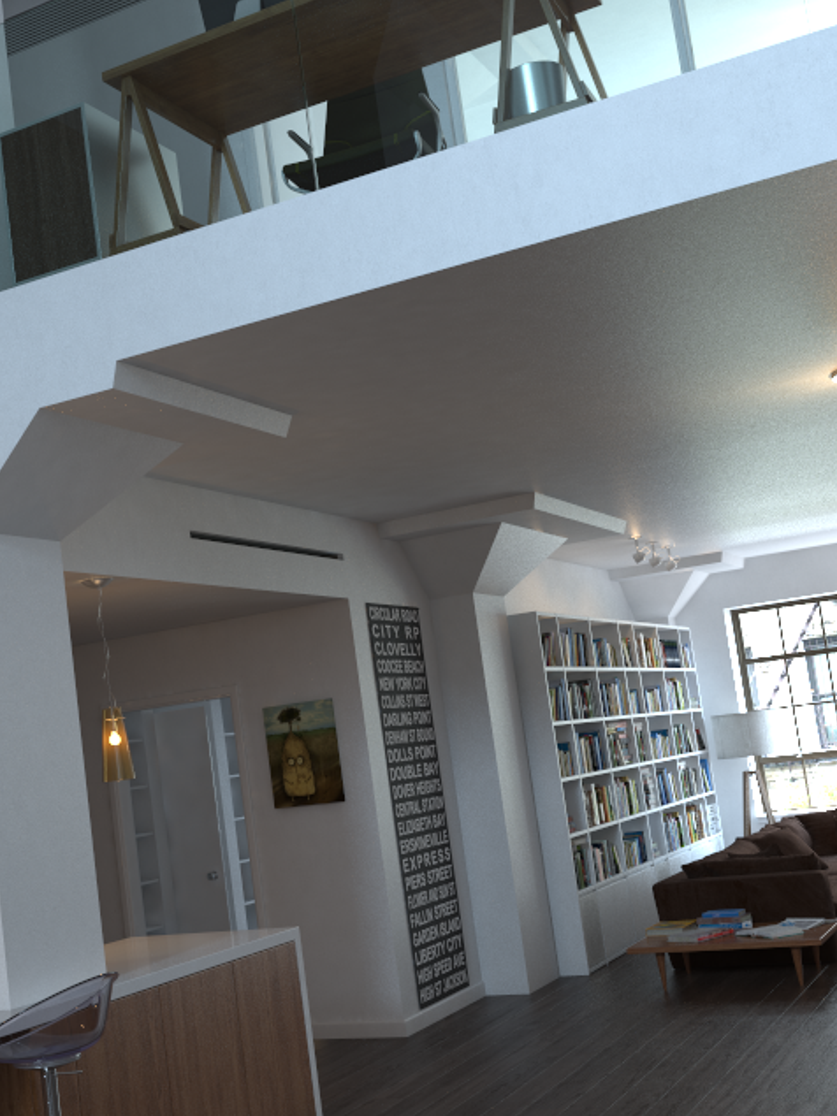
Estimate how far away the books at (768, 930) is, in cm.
916.3
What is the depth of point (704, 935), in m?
9.350
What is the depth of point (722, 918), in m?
9.672
